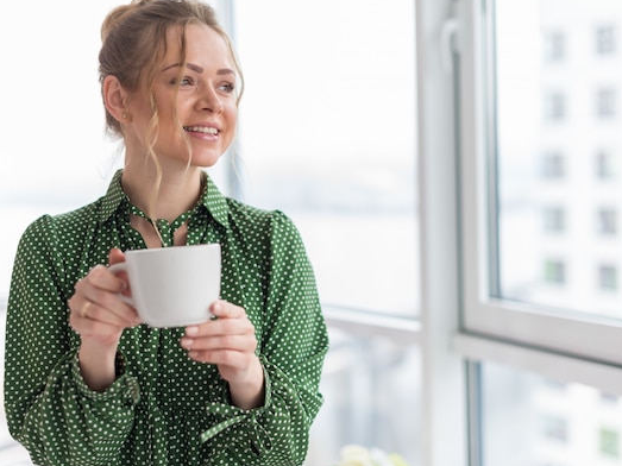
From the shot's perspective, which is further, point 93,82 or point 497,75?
point 93,82

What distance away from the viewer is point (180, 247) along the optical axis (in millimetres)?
835

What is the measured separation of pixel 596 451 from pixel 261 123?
1223 millimetres

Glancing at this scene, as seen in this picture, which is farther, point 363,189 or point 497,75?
point 363,189

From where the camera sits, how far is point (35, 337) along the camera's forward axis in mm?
1056

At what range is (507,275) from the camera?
5.44ft

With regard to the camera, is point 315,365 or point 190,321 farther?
point 315,365

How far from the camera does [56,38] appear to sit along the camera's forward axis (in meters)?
2.25

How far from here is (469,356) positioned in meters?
1.66

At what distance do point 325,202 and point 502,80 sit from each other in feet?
2.03

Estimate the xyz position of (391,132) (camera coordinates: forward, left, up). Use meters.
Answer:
(1.86, -0.18, 0.23)

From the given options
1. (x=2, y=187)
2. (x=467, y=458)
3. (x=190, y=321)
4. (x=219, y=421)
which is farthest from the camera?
(x=2, y=187)

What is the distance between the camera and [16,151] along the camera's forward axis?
89.1 inches

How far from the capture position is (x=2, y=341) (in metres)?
2.26

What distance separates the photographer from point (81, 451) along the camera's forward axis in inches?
39.5

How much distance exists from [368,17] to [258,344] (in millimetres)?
1038

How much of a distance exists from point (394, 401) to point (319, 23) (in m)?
0.94

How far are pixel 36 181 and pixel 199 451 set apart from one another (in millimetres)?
1421

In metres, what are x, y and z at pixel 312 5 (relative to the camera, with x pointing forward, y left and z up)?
(2.08, 0.00, 0.57)

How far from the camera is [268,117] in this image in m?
2.26

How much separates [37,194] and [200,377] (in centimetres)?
138

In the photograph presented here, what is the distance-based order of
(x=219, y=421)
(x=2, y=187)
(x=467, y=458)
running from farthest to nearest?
(x=2, y=187), (x=467, y=458), (x=219, y=421)

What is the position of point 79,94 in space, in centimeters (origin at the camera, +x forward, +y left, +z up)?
(226, 64, 38)
